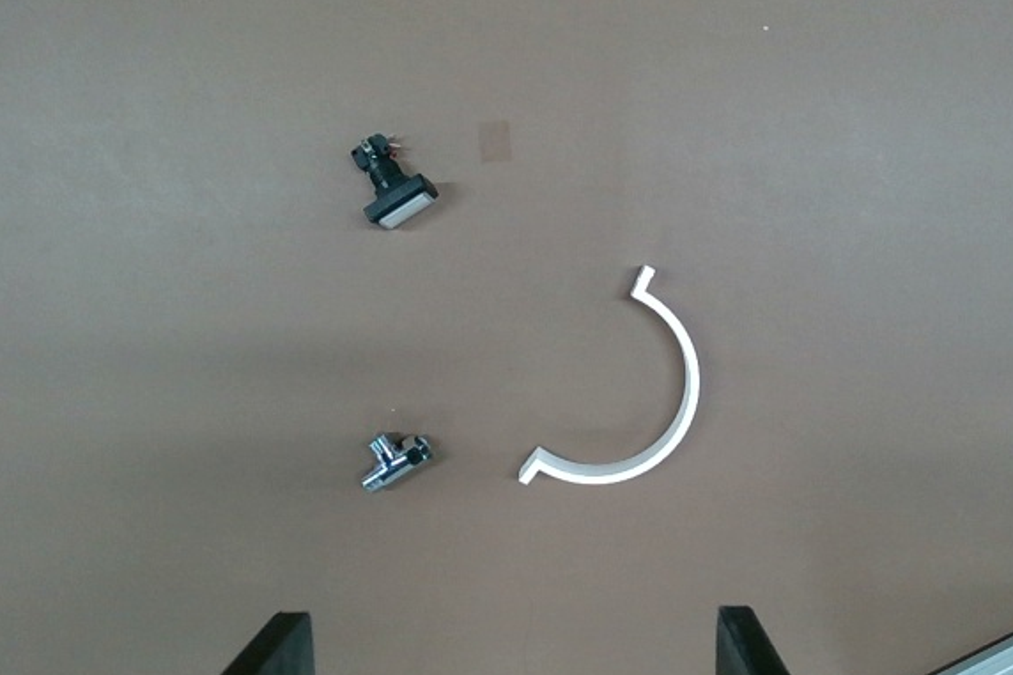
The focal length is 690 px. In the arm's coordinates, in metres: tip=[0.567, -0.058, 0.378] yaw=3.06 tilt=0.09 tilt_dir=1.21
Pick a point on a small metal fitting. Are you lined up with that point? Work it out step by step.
Small metal fitting: at (394, 461)
Going straight down, the gripper lands at: (560, 359)
Offset right in the image: about -0.132 m
Offset up in the image: about -0.076 m
Image right, in the arm's axes = (cos(yaw), sin(yaw)) = (cos(3.06), sin(3.06)) = (-0.997, 0.082)
Image up, in the arm's axes = (-sin(yaw), cos(yaw)) = (-0.082, -0.997)
Move = offset right * image right + offset up * image up = -0.132 * (-0.997, 0.082) + (-0.076) * (-0.082, -0.997) = (0.138, 0.065) m
New position = tip + move = (0.567, -0.058) + (0.138, 0.065) = (0.705, 0.007) m
Length of the move = sqrt(0.138^2 + 0.065^2) = 0.153 m
Lined up (within 0.02 m)? 0.153 >= 0.02, so no
